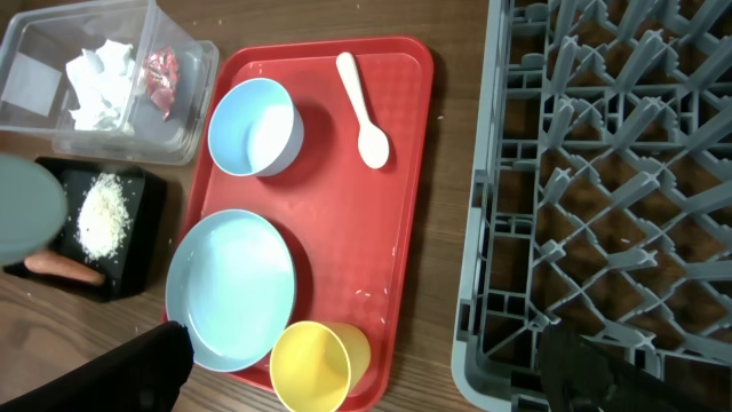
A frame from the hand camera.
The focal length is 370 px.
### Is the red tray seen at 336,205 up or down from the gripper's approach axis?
down

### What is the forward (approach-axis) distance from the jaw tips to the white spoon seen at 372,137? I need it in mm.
336

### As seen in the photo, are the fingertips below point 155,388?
no

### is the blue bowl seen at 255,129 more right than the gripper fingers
no

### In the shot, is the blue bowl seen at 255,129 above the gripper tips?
yes

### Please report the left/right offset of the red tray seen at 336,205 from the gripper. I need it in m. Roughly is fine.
left: 0.03

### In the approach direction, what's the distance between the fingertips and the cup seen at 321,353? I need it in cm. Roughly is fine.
20

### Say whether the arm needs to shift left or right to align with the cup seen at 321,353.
left

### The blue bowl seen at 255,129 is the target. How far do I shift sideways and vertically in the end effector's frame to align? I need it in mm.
left: 141, then down: 39

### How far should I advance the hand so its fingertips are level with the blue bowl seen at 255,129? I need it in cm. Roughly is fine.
40

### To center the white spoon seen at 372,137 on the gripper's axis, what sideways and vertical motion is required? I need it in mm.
right: 9, then down: 33

